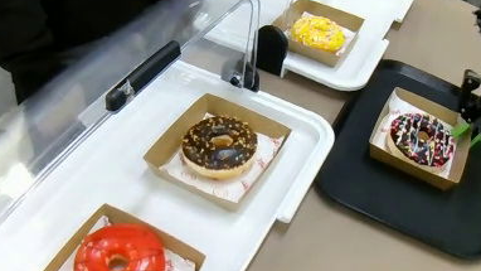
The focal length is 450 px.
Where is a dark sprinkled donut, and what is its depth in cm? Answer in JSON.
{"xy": [220, 143], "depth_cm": 54.1}
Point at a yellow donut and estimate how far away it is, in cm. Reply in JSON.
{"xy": [321, 33], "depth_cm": 71.5}
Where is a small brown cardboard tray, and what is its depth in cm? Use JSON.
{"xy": [164, 149], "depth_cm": 52.9}
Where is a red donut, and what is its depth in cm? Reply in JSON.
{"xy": [120, 262], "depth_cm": 42.0}
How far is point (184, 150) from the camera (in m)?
0.527
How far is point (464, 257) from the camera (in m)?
0.510
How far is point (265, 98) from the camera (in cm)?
61.0
